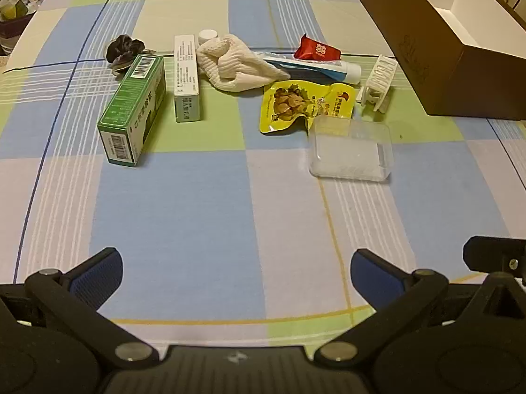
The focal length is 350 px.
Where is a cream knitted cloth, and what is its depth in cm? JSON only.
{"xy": [226, 58], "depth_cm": 39.0}
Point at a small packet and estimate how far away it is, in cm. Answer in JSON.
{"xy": [293, 99], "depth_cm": 39.6}
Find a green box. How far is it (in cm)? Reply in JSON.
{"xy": [127, 120], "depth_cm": 30.7}
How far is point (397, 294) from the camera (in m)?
0.097
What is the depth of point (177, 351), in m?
0.060
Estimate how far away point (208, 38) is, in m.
0.415
